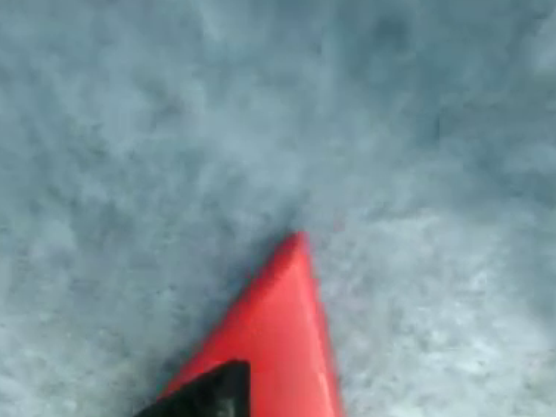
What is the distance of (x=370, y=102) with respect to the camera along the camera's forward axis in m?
0.108

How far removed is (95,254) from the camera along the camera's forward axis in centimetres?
12.5

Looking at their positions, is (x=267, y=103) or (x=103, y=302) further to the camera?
(x=103, y=302)

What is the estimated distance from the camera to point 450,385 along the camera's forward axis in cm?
13.2

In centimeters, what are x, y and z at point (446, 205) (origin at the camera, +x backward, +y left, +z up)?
(-11.4, -2.9, 0.0)

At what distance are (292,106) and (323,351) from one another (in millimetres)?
47

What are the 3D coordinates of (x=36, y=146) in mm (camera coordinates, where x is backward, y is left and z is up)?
(-115, 41, 10)

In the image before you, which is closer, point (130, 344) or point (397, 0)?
point (397, 0)

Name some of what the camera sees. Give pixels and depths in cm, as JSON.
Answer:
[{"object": "red triangle", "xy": [283, 404], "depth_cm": 12.8}]

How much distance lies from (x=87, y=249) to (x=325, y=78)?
0.054 m

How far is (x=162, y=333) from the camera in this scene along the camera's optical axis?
132mm

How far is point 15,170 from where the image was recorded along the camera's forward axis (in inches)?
4.64

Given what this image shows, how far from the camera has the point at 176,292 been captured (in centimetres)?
12.7

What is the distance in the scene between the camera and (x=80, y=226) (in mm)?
122

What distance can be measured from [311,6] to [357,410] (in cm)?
8.2

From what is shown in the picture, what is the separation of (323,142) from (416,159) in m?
0.016

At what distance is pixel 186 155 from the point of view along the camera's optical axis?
4.48 inches
